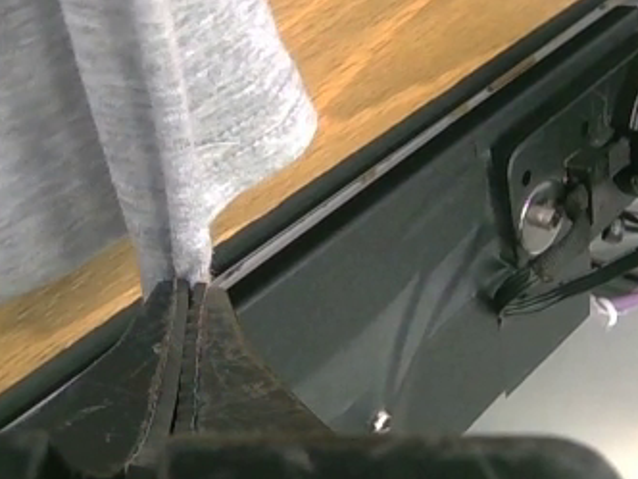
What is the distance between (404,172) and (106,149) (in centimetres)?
12.0

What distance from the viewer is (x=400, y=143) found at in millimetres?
251

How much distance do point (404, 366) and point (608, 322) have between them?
154mm

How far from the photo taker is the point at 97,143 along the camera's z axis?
170 mm

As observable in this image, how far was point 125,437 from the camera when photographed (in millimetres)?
74

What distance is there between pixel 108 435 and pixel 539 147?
24.5 centimetres

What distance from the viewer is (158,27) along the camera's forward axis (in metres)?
0.15

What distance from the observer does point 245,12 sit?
17.5 centimetres

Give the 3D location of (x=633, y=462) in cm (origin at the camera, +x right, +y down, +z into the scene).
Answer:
(18.1, 13.0, 46.6)

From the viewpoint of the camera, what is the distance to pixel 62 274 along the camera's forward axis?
0.17m

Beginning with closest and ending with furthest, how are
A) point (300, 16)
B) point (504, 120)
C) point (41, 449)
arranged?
point (41, 449)
point (300, 16)
point (504, 120)

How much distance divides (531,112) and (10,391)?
0.692 feet

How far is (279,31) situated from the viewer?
0.20 meters

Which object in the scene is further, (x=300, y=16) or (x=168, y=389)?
(x=300, y=16)

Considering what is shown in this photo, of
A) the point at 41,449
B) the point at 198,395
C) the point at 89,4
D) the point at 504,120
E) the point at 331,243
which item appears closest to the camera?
the point at 41,449

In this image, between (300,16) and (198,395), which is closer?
(198,395)

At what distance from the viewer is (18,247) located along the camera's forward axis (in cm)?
16.2

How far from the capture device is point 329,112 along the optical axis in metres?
0.22

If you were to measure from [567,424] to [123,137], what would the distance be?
303mm

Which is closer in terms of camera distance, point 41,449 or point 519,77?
point 41,449

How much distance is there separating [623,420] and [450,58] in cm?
27.2

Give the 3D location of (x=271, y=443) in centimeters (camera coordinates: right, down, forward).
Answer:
(-0.2, 0.9, 3.4)

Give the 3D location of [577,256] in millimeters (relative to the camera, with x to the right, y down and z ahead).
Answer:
(109, 7, 336)
